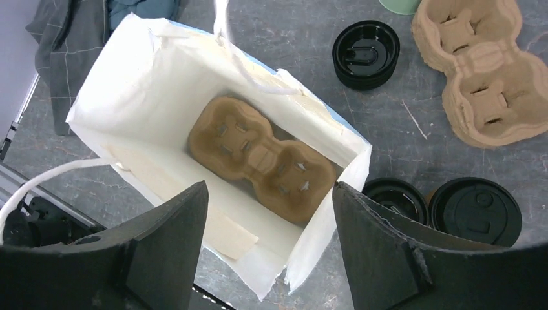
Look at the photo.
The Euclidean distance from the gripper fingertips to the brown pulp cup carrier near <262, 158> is 252mm.
